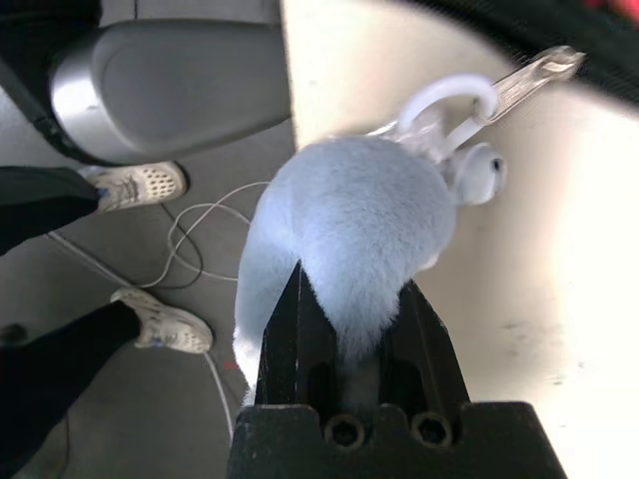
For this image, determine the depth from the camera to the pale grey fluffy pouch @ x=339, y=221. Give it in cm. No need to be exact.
Close to 10 centimetres.
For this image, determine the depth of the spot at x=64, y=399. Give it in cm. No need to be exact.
Close to 81 centimetres.
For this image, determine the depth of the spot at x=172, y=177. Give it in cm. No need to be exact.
Close to 104 centimetres.
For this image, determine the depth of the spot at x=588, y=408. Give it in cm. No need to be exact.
Close to 14 centimetres.
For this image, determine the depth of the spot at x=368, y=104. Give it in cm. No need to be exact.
Close to 11 centimetres.
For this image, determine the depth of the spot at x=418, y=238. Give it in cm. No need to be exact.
Close to 10 centimetres.
